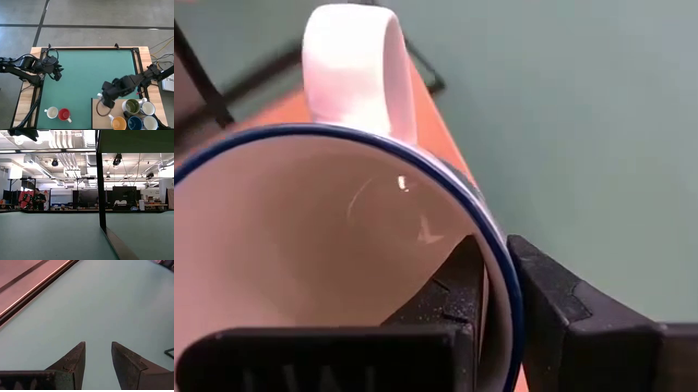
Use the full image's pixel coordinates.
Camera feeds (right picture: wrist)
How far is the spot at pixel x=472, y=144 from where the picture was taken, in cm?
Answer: 34.8 centimetres.
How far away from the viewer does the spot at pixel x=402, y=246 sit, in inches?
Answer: 5.3 inches.
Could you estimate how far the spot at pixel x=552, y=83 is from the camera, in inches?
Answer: 12.7 inches.
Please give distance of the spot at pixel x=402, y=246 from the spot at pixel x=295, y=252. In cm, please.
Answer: 3.6 centimetres.
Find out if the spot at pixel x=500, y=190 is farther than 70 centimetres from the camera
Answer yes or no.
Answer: No.
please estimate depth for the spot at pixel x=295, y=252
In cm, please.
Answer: 12.1 centimetres.
